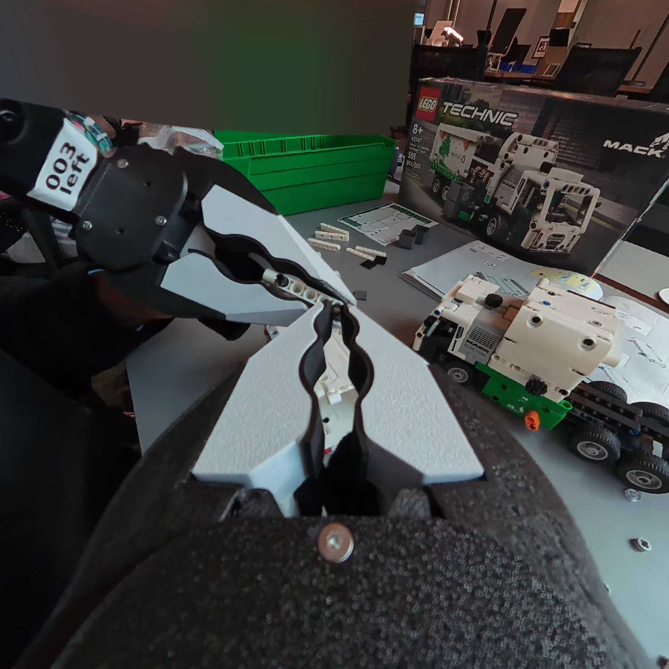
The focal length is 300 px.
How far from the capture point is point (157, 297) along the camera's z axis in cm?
16.1

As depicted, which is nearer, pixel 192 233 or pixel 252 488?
pixel 252 488

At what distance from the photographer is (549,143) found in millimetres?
369

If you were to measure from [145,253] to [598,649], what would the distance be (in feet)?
0.662

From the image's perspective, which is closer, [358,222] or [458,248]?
[458,248]

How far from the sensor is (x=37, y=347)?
0.267m

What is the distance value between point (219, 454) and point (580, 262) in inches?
19.59

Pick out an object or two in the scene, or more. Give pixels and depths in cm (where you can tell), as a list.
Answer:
- green bin (312, 165): 49.3 cm
- booklet (445, 268): 41.5 cm
- small tan pin (337, 308)

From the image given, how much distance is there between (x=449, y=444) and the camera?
0.069 m

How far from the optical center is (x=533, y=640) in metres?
0.039

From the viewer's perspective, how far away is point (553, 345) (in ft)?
0.652

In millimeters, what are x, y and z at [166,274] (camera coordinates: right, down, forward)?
(-91, -32, 162)

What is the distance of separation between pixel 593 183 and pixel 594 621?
468 millimetres

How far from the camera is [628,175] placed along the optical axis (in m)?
0.325

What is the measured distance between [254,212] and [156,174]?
2.31 inches

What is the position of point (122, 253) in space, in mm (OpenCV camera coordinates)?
(-114, -43, 161)

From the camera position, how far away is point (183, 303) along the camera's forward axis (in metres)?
0.159
